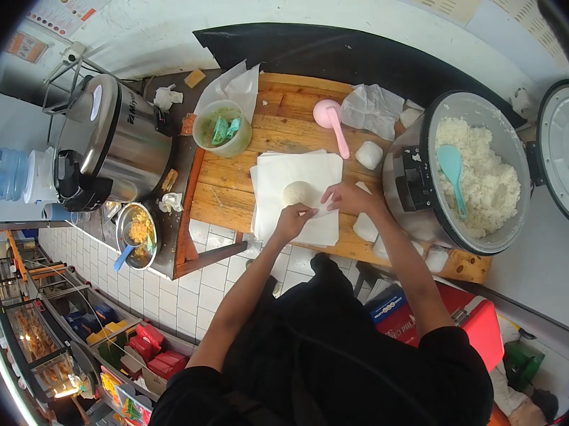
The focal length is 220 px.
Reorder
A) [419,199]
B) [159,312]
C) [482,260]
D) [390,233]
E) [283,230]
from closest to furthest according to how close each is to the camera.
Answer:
[419,199], [390,233], [283,230], [482,260], [159,312]

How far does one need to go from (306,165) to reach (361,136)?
0.681 ft

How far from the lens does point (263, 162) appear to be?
0.699m

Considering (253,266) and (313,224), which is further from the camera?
(313,224)

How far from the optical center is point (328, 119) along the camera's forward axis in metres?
0.631

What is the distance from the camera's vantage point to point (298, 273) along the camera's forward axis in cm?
143.1

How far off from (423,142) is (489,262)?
69.7 cm

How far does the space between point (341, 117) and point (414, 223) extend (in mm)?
407

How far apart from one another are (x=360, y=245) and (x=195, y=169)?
1.968ft

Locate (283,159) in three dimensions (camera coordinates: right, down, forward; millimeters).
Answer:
(-3, -173, 690)

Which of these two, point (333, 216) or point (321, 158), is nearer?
point (321, 158)

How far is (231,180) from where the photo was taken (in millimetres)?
700

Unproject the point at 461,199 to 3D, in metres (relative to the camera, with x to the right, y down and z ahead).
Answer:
(0.447, -0.038, 0.420)

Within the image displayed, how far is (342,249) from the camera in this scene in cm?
67.6

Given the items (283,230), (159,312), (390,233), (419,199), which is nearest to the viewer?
(419,199)

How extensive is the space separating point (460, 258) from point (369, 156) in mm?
510

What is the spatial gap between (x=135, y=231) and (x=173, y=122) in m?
0.426

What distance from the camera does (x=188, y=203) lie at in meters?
0.686

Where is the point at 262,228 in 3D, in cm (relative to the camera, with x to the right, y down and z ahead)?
(-7.2, 4.9, 69.6)

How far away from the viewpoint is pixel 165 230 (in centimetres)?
68.2

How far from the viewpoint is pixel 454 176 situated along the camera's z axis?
1.408 ft

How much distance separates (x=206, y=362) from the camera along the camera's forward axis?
251 mm

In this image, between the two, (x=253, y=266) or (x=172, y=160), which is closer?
(x=253, y=266)
